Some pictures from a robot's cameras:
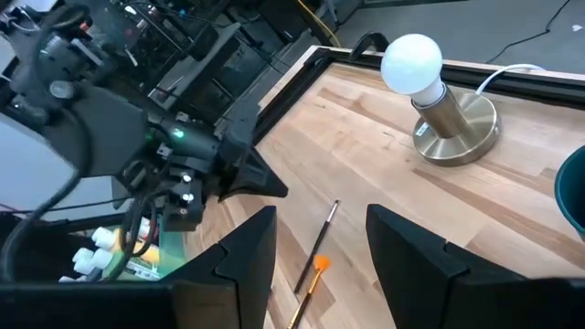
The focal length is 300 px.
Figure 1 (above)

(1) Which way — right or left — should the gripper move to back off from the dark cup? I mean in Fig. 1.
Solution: Left
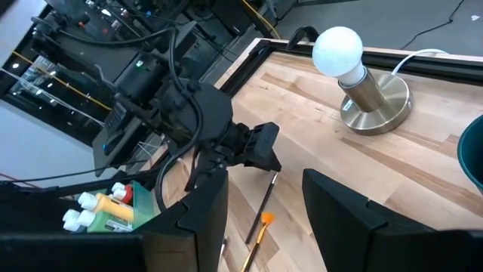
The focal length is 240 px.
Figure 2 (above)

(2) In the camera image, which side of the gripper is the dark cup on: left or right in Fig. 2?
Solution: Right
